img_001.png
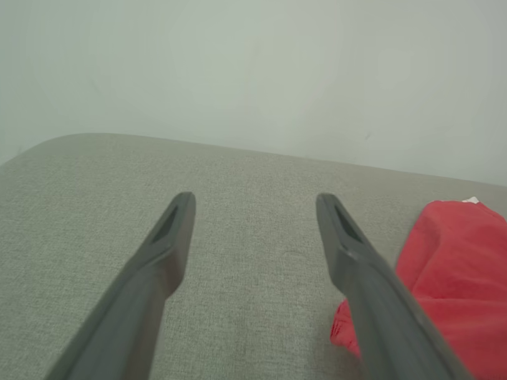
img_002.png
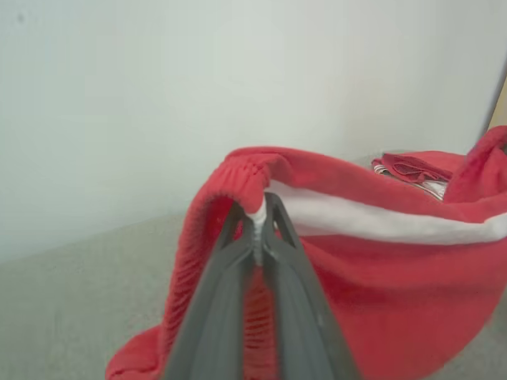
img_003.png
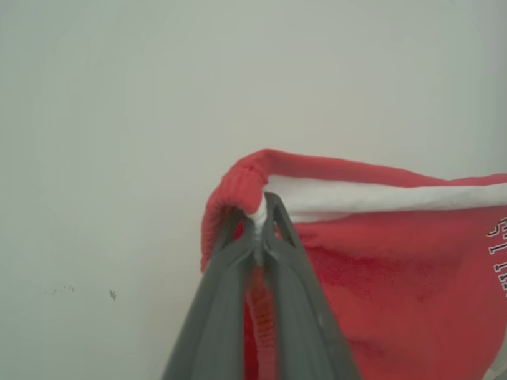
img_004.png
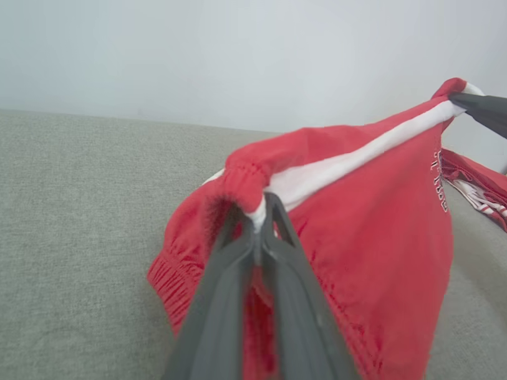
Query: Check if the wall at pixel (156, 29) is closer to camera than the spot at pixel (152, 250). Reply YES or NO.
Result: NO
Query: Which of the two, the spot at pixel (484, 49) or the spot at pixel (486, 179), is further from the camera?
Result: the spot at pixel (484, 49)
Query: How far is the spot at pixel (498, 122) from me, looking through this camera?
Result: 25.7 centimeters
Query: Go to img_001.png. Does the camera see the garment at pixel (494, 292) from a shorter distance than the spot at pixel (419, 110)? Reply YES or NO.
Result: YES
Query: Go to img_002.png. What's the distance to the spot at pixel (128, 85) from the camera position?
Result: 47.2 centimeters
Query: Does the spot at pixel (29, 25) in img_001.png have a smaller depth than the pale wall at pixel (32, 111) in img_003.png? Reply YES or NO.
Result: NO
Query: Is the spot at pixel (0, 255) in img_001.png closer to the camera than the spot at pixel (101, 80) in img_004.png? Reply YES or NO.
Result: YES
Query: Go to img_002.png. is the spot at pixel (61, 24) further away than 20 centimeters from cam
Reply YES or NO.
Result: YES
